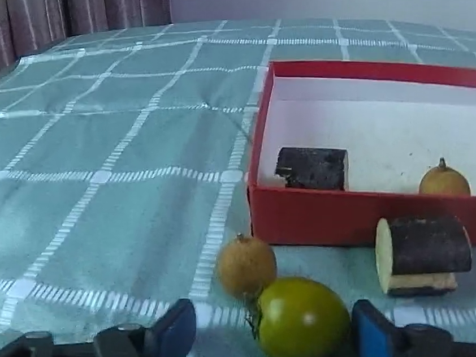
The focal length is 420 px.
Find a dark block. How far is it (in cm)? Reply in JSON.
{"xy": [313, 167], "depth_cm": 19.5}
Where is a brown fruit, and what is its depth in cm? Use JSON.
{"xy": [246, 265], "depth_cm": 16.3}
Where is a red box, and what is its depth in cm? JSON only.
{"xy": [474, 217], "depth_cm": 17.9}
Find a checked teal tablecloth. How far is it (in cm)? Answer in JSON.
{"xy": [90, 186], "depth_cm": 24.4}
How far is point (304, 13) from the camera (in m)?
1.111
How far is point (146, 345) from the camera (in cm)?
9.9
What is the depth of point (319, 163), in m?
0.195
